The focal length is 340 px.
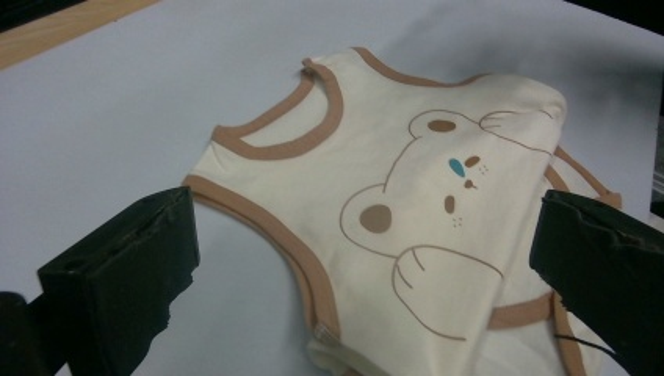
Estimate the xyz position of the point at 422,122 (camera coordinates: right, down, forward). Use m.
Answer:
(0.075, -0.055, 0.285)

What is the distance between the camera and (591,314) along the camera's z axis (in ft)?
0.230

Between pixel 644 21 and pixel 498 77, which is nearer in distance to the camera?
pixel 498 77

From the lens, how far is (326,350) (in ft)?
0.545

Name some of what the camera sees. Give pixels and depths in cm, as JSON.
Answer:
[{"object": "bodysuit", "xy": [392, 195], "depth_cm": 23.8}]

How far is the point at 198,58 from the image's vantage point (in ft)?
1.040

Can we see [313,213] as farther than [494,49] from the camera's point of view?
No

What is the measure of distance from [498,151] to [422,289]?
0.125 metres

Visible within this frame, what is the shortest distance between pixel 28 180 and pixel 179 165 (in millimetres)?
97

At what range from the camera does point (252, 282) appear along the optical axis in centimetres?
19.7

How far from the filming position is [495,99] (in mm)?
299

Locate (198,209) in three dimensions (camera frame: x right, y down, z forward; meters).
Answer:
(-0.088, 0.014, 0.223)

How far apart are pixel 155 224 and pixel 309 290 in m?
0.133

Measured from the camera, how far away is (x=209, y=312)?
0.187m

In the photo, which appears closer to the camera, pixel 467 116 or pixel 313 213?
pixel 313 213

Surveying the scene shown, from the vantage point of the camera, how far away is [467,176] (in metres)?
0.238

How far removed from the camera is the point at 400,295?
0.193m

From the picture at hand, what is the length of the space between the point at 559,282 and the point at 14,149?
328 millimetres
